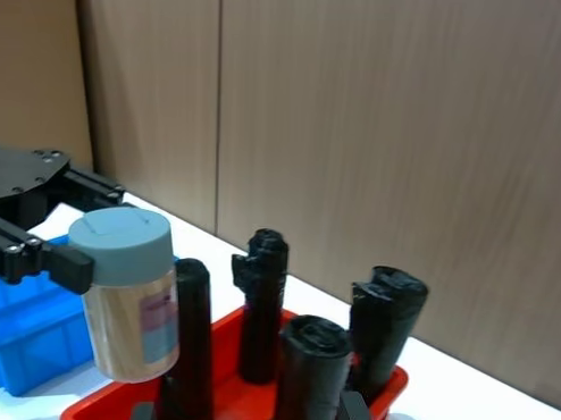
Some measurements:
Prompt: How wide is the pale grey-blue lid from the gripper's point of view?
Response: About 4.4 cm

Prompt: Estimate depth: the pale grey-blue lid.
Response: About 20.1 cm

